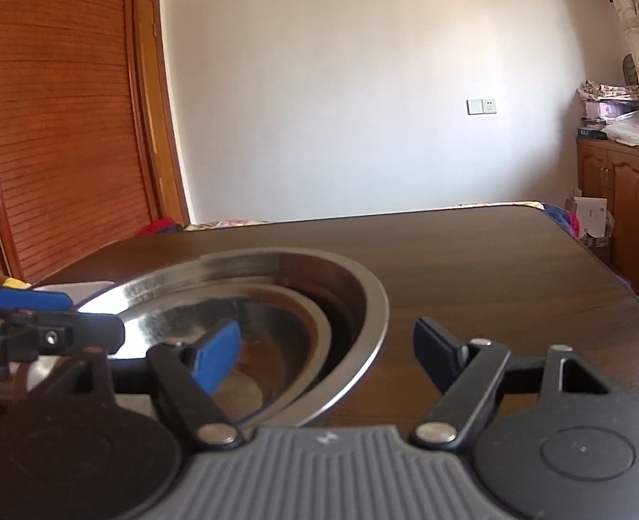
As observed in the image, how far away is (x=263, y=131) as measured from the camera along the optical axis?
2111 mm

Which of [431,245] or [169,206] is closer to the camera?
[431,245]

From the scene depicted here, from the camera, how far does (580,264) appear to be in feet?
0.80

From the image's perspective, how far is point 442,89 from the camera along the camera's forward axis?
1785mm

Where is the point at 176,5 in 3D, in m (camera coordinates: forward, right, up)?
(1.922, -0.982, 1.683)

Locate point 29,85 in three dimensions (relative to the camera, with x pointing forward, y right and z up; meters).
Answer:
(0.740, -0.857, 0.487)

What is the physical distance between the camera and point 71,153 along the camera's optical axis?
947mm

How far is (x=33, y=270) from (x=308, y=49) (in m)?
1.78

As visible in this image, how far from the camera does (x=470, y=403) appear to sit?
62 millimetres

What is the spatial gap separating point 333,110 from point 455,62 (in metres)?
0.75

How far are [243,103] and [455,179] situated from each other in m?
1.33

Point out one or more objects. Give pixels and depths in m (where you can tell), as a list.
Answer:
- smaller bowl (292, 329)
- slatted wooden wardrobe (25, 133): 0.763 m

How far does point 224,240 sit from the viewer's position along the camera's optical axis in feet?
1.51

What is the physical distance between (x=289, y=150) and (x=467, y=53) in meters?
1.18

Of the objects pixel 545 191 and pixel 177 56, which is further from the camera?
pixel 177 56

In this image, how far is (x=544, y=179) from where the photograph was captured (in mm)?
1799

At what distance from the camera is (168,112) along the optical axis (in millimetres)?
2115

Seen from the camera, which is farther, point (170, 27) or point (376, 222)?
point (170, 27)
